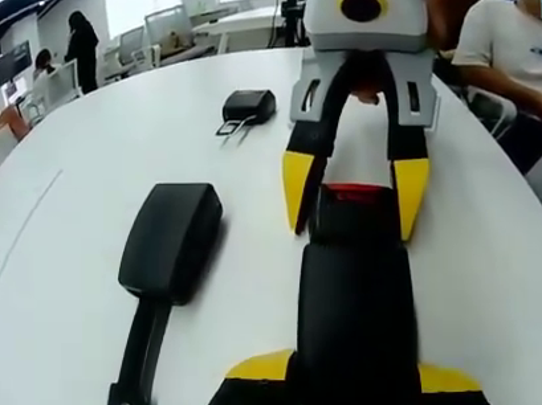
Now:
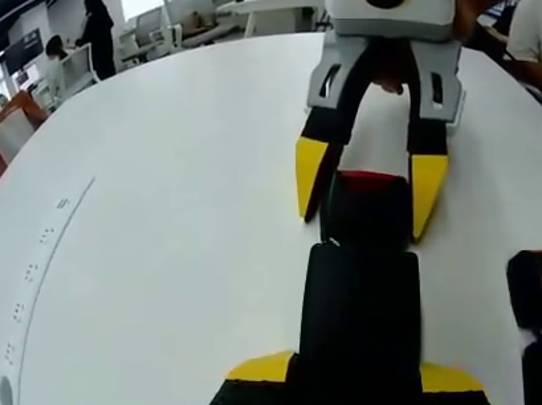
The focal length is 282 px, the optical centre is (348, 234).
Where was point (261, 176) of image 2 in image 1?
[166, 154]
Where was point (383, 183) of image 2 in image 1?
moved
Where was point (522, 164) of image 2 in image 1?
hidden
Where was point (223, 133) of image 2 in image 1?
[153, 129]
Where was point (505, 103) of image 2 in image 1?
hidden
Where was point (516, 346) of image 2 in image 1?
hidden
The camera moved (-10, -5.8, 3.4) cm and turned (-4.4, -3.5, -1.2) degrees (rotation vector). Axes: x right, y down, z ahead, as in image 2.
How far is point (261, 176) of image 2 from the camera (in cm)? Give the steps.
Match in image 1: (166, 154)
Lens distortion: too large to triangulate
Depth ≈ 19.8 cm
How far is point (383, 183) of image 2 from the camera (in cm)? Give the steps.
Match in image 1: it moved, so can't triangulate
Depth ≈ 15.9 cm
